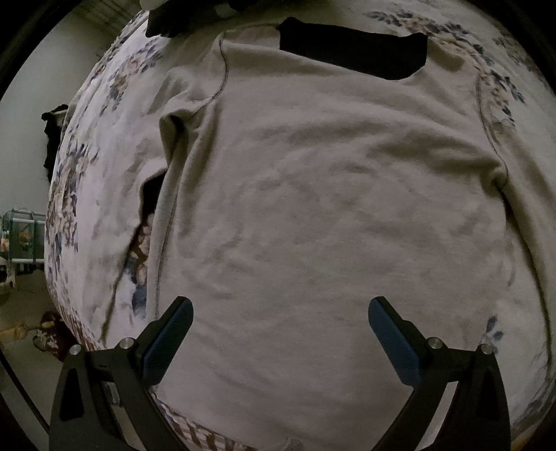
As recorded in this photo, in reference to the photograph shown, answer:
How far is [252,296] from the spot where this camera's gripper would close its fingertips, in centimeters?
2.9

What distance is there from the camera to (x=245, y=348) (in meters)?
0.150

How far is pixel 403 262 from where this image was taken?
123 mm

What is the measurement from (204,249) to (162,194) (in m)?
0.071

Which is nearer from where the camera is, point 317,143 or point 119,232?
point 317,143

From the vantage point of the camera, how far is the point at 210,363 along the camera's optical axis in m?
0.158

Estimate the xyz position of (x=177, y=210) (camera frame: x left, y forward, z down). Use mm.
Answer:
(89, 171, -22)

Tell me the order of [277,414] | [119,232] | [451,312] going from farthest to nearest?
1. [119,232]
2. [277,414]
3. [451,312]

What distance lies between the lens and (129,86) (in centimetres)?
22.4

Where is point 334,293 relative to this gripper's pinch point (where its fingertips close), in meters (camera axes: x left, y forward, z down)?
(-0.038, 0.005, 0.004)

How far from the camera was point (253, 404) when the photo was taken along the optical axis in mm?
145

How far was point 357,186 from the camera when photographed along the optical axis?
133 mm

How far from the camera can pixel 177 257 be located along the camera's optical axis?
0.556 feet

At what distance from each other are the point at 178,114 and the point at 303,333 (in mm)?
220

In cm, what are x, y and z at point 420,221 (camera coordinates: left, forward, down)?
(-9.7, 12.0, -1.0)

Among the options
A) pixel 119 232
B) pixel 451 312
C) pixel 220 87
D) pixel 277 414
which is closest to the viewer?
pixel 451 312

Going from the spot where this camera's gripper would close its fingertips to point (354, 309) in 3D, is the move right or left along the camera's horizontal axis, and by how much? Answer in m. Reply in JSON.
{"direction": "right", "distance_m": 0.052}

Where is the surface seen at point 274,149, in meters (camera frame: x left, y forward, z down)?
(0.003, 0.150, -0.064)

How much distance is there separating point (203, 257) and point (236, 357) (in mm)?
87

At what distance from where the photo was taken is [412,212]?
122 millimetres

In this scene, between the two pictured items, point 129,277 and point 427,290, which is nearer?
point 427,290

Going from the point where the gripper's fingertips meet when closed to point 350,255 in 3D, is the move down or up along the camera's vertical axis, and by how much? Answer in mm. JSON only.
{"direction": "up", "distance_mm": 21}

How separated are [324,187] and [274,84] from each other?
0.110m

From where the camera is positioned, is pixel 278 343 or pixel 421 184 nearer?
pixel 421 184

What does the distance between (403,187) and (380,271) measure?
60mm

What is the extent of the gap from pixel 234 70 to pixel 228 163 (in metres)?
0.113

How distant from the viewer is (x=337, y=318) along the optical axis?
0.439 feet
